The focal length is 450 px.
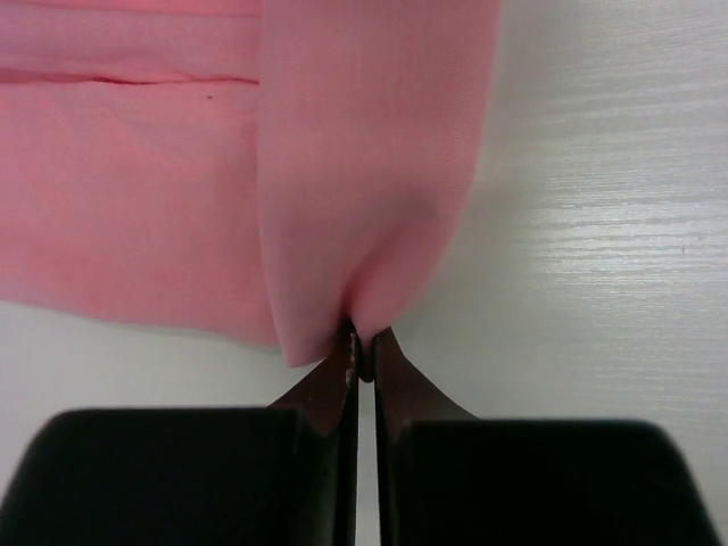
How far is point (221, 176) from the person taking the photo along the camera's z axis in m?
0.14

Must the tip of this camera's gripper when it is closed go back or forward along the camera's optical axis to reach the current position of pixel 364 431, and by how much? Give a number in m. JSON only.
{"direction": "back", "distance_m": 0.056}

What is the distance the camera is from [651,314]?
130 millimetres

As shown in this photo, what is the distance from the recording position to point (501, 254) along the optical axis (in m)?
0.14

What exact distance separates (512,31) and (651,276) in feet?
0.26

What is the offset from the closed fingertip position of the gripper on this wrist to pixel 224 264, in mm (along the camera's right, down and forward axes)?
(-50, -22, 8)

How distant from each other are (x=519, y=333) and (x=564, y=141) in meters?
0.06

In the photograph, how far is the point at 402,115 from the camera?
0.13 meters

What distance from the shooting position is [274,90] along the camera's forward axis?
131 millimetres

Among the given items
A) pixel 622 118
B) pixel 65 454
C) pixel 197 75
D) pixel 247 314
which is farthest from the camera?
pixel 247 314

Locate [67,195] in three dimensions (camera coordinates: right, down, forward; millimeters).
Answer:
(-110, -29, 160)

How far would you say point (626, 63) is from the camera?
0.11m

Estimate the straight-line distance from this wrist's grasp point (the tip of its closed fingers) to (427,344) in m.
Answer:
0.02

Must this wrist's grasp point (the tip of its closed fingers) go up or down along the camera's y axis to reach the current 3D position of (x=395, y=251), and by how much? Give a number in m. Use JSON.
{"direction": "up", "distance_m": 0.026}

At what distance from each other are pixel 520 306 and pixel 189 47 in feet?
0.42

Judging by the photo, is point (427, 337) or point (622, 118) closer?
point (622, 118)

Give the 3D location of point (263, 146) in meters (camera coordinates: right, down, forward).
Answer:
(-0.033, -0.039, 0.136)

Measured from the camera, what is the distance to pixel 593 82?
116 millimetres

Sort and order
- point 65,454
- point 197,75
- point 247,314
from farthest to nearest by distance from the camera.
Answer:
point 247,314 > point 197,75 > point 65,454

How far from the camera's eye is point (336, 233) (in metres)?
0.14

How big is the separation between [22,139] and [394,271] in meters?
0.14

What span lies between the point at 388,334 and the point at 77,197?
123mm

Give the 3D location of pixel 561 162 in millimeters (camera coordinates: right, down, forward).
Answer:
(53, -32, 124)

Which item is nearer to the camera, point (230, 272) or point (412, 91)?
point (412, 91)

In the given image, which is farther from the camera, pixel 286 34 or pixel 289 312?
pixel 289 312

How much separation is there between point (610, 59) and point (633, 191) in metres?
0.04

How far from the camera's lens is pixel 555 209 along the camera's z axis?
0.421 ft
